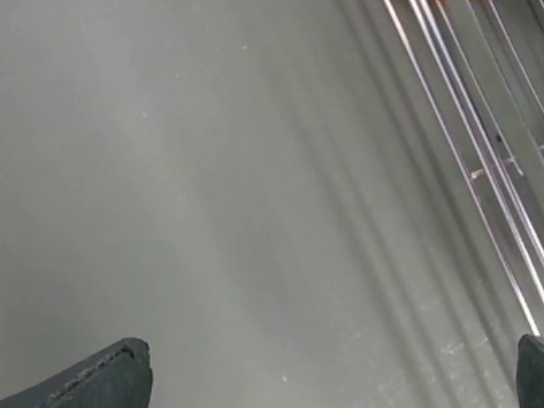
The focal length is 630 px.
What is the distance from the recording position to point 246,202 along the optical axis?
32.6cm

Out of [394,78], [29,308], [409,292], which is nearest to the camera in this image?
[29,308]

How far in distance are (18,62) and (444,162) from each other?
8.84 inches

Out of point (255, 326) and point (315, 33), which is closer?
point (255, 326)

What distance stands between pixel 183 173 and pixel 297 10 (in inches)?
4.34

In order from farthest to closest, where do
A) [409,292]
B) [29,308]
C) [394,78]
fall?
[394,78] > [409,292] > [29,308]

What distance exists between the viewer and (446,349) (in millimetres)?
321

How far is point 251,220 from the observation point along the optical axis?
0.33 meters

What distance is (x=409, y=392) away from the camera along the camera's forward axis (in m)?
0.31

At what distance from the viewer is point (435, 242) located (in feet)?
1.09

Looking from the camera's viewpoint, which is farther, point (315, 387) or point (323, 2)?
point (323, 2)

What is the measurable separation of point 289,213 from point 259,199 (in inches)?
0.68

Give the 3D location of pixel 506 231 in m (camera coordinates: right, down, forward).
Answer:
(0.129, 0.015, 0.340)

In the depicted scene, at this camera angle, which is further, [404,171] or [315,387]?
[404,171]

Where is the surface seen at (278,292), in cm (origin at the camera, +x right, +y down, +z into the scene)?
(0.3, 4.5, 31.8)

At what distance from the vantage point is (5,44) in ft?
1.09

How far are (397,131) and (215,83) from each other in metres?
0.10

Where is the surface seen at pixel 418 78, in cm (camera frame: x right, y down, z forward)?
(8.2, -6.9, 35.3)

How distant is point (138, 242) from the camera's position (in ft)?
1.04

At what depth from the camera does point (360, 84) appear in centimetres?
34.8

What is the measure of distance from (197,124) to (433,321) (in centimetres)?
16.0

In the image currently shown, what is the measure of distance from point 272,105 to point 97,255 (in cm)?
11.7

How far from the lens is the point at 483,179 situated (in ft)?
1.13
